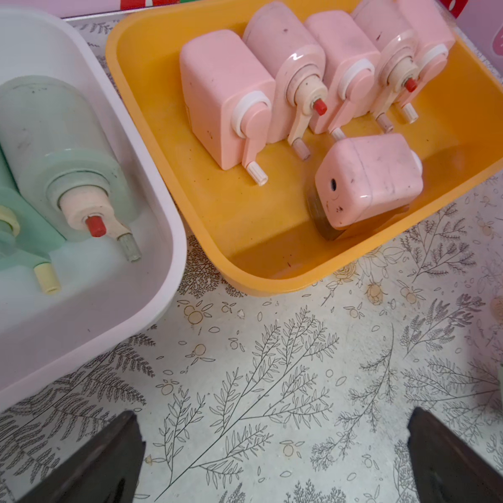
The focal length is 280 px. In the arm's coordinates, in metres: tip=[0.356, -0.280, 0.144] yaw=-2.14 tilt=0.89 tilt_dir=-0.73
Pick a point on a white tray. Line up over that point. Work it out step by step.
White tray: pixel (165, 205)
Going straight down, the gripper lands at: (246, 403)
Gap right in the image ≈ -0.062 m
Gap up in the image ≈ 0.108 m
Image right, in the arm's axes = (cos(yaw), sin(yaw)) = (cos(-2.14), sin(-2.14)) = (-0.539, -0.842)
Image up, in the arm's axes = (-sin(yaw), cos(yaw)) = (0.842, -0.539)
Move = gap right × image right + gap up × image up = -0.062 × (-0.539, -0.842) + 0.108 × (0.842, -0.539) = (0.124, -0.006) m
New position = tip + move = (0.356, -0.280) + (0.124, -0.006) = (0.480, -0.286) m
Distance to move = √(0.124² + (-0.006)²) = 0.124 m
Lined up already (within 0.02 m)? 0.124 ≥ 0.02, so no
